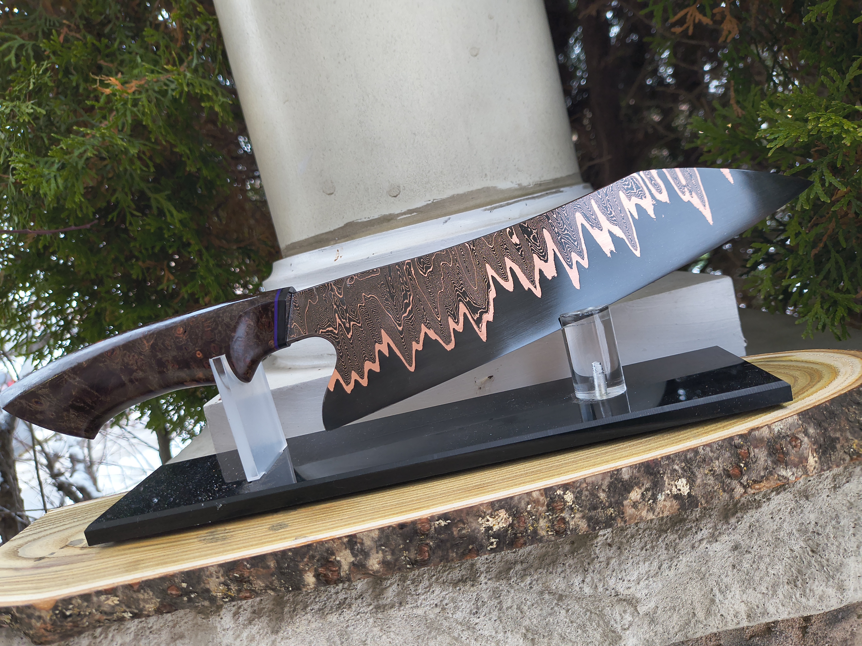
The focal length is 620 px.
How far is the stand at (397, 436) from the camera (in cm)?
27.9
